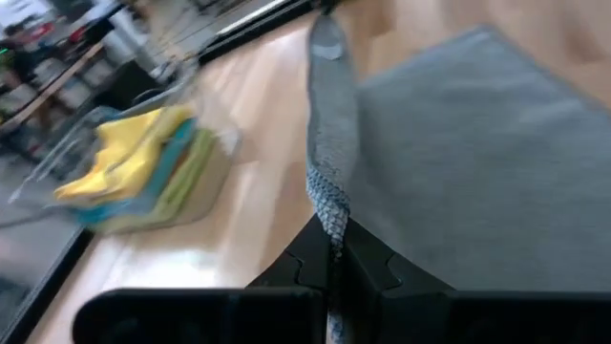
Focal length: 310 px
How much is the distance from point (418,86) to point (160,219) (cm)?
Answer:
31.4cm
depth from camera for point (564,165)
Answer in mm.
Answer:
184mm
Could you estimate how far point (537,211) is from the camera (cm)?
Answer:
17.5cm
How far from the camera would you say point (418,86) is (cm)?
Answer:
29.5cm
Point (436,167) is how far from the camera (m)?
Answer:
0.226m
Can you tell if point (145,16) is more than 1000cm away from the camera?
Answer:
no
